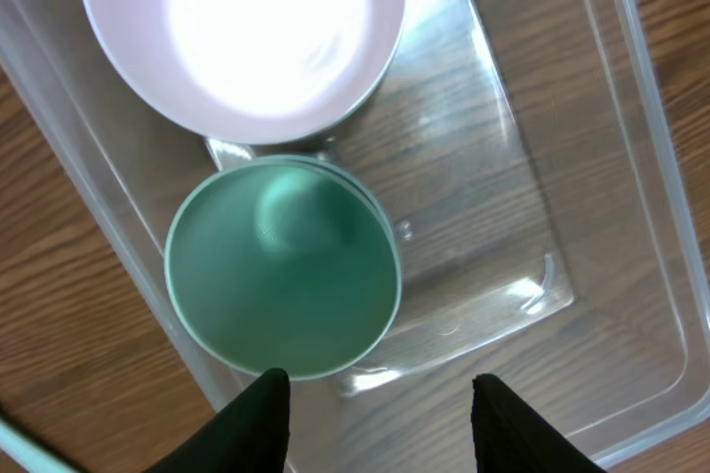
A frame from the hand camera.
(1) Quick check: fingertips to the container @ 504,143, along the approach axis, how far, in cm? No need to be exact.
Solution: 17 centimeters
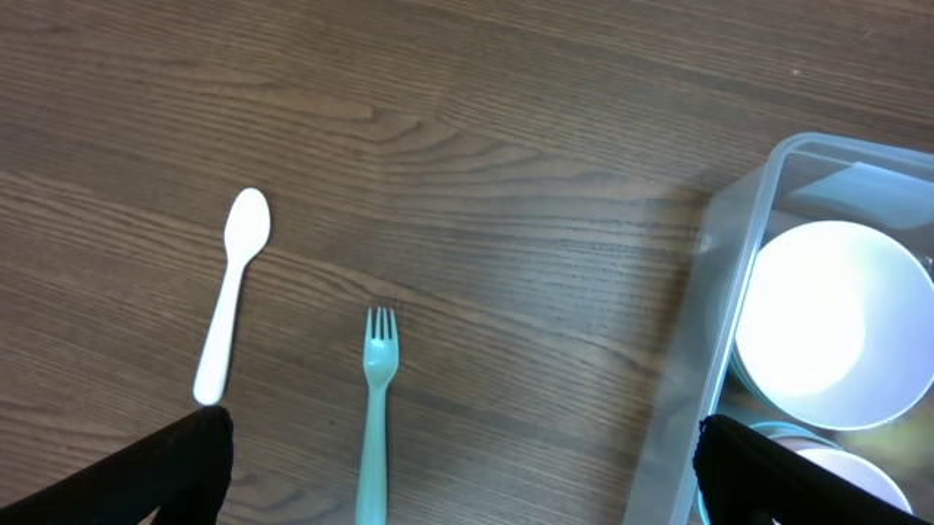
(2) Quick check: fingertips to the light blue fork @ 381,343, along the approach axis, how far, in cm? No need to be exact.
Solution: 21 centimeters
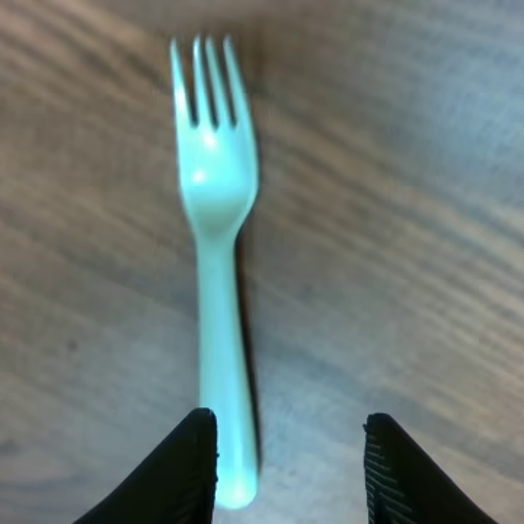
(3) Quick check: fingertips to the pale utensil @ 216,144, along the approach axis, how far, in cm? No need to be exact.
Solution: 8 centimeters
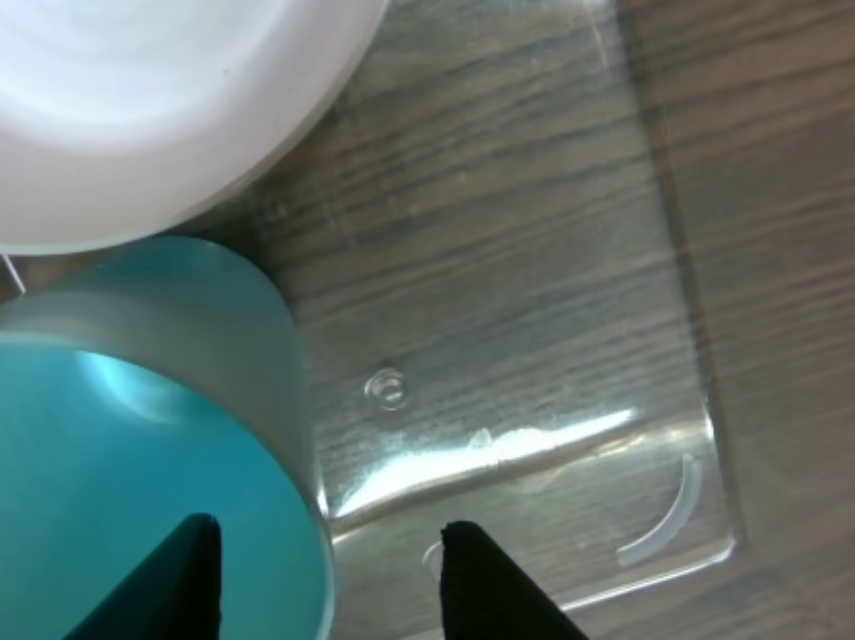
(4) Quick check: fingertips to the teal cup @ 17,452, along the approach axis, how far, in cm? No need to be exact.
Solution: 5 centimeters
